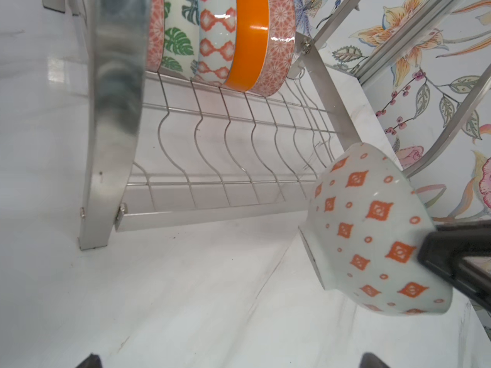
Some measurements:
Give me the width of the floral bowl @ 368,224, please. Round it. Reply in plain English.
Roughly 3 inches.
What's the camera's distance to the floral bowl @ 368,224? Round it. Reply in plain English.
I'd estimate 6 inches.
